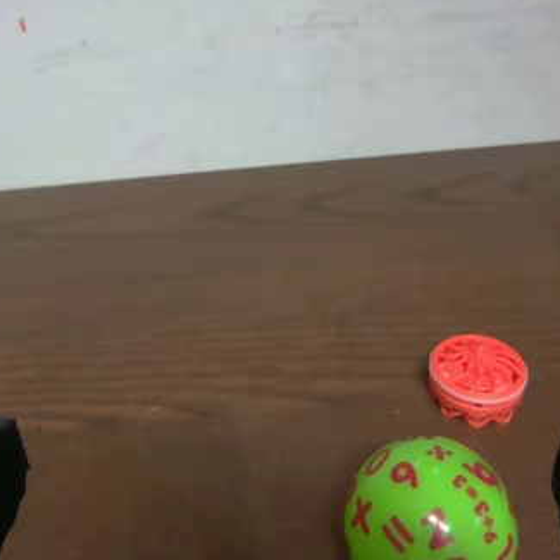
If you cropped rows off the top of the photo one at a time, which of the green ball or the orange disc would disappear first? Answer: The orange disc
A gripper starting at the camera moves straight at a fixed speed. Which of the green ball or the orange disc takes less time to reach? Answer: The green ball
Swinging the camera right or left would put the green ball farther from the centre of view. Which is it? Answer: Left
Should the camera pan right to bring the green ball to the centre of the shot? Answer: Yes
